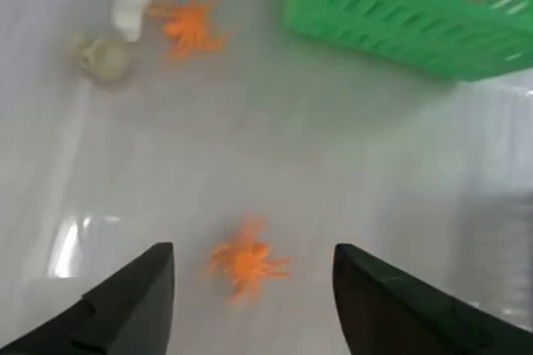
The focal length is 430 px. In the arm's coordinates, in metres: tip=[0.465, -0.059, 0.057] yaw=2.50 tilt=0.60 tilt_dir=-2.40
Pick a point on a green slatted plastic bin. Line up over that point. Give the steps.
Green slatted plastic bin: pixel (437, 13)
Going straight down, the gripper lands at: (232, 276)
Error right in the image ≈ 0.057 m
Error up in the image ≈ 0.080 m
Image right, in the arm's axes = (cos(yaw), sin(yaw)) = (cos(2.50), sin(2.50)) = (-0.801, 0.598)
Image up, in the arm's axes = (-sin(yaw), cos(yaw)) = (-0.598, -0.801)
Move = error right × image right + error up × image up = 0.057 × (-0.801, 0.598) + 0.080 × (-0.598, -0.801) = (-0.093, -0.030) m
Target = tip + move = (0.465, -0.059) + (-0.093, -0.030) = (0.372, -0.089) m
Length of the move = √((-0.093)² + (-0.030)²) = 0.098 m
Lined up to begin with (within 0.02 m)? 0.098 ≥ 0.02, so no
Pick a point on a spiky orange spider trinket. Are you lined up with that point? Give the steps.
Spiky orange spider trinket: pixel (247, 263)
Going straight down, the gripper lands at: (232, 276)
Error right in the image ≈ 0.006 m
Error up in the image ≈ 0.004 m
Image right, in the arm's axes = (cos(yaw), sin(yaw)) = (cos(2.50), sin(2.50)) = (-0.801, 0.598)
Image up, in the arm's axes = (-sin(yaw), cos(yaw)) = (-0.598, -0.801)
Move = error right × image right + error up × image up = 0.006 × (-0.801, 0.598) + 0.004 × (-0.598, -0.801) = (-0.007, 0.000) m
Target = tip + move = (0.465, -0.059) + (-0.007, 0.000) = (0.458, -0.059) m
Length of the move = √((-0.007)² + 0.000²) = 0.007 m
Lined up (within 0.02 m)? 0.007 < 0.02, so yes
